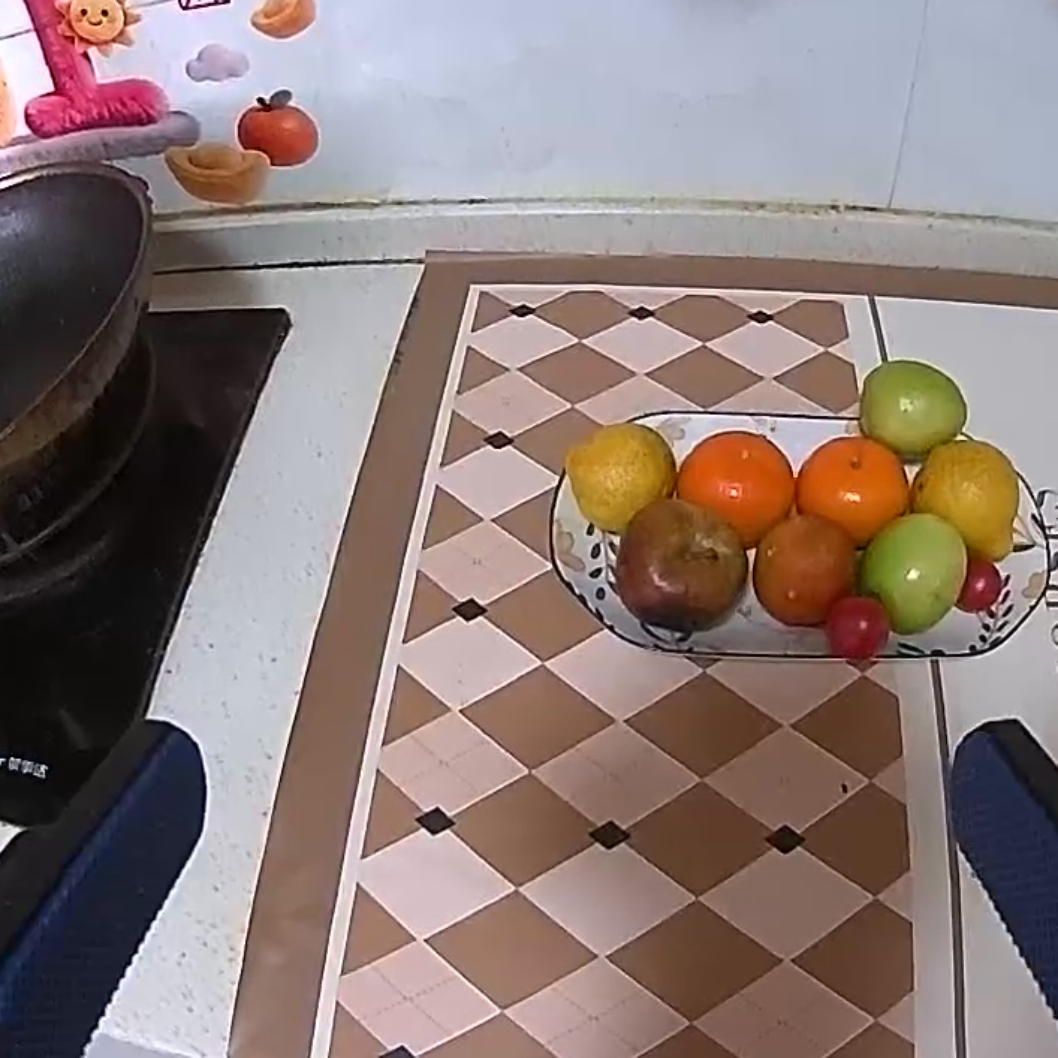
in the image, relative to the dark reddish apple at (680, 566), is the oval patterned plate at (1004, 626) left or right?

right

If the fingers spread to 0.03 meters, is the dark reddish apple at (680, 566) too wide for them? Answer yes or no.

yes

